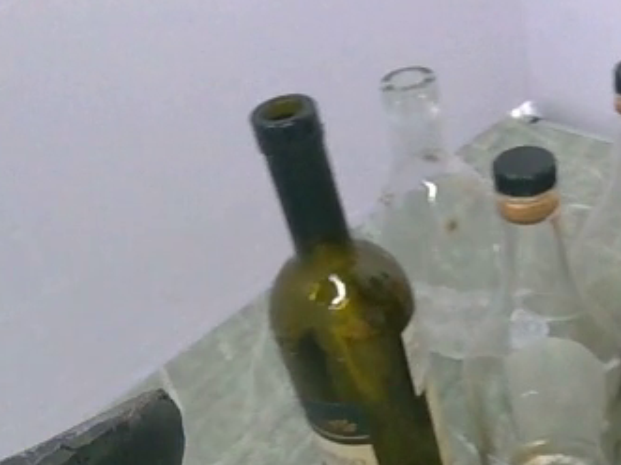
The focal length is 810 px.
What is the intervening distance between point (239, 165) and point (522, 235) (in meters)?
0.384

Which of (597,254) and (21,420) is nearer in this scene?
(597,254)

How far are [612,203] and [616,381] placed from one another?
10.2 centimetres

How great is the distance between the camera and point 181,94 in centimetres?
65.6

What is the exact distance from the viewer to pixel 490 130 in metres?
0.902

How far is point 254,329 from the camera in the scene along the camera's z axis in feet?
2.332

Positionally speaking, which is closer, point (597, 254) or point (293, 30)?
point (597, 254)

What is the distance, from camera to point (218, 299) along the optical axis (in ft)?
2.384

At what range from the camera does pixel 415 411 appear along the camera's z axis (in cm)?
42.2

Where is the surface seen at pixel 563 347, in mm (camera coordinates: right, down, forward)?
(124, 56, 380)

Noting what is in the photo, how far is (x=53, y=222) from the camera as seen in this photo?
61.7 cm

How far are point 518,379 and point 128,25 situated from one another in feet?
1.275

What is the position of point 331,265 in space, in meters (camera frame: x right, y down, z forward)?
(0.011, 0.016, 0.387)

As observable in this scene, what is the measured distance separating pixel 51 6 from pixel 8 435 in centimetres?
30.9

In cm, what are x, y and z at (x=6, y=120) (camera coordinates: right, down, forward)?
(-19.5, -7.1, 58.0)

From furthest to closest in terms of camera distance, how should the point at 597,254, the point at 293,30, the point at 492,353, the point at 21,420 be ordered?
1. the point at 293,30
2. the point at 21,420
3. the point at 597,254
4. the point at 492,353

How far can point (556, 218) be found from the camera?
1.172 ft

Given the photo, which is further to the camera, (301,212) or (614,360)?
(614,360)

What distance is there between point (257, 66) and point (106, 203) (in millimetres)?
167

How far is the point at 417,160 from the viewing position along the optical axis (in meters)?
0.453

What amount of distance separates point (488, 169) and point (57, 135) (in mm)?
422

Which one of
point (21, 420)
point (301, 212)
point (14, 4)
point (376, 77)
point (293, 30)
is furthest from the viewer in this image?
point (376, 77)

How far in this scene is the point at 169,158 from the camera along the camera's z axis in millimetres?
663
